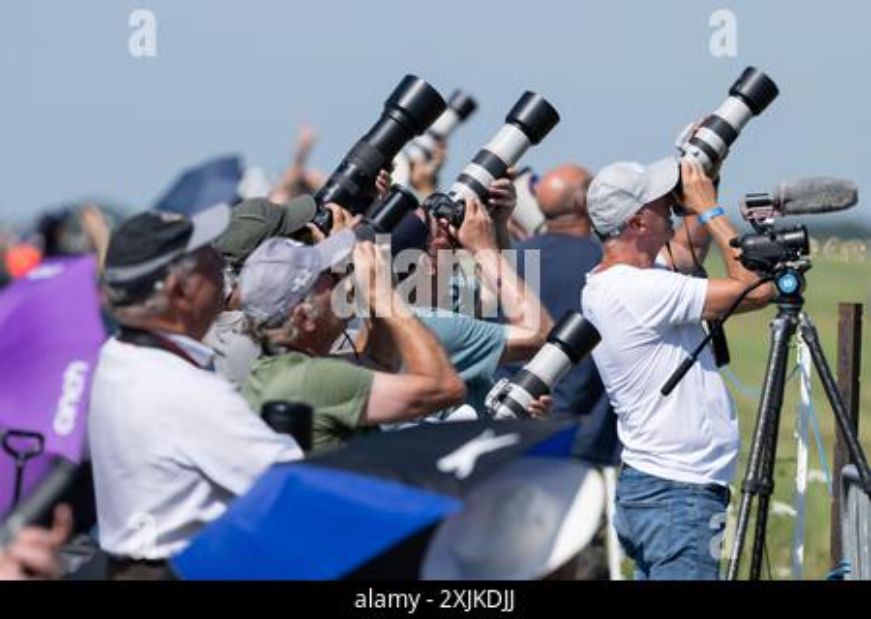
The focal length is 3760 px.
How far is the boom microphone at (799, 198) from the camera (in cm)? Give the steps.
Edges: (740, 203), (858, 191)
Real span across the view ≈ 37.2 cm
Span in pixels = sqrt((858 - 740)^2 + (203 - 191)^2) = 119 px
Depth = focal length * real span / span in pixels = 3760 * 37.2 / 119 = 1175.4 cm
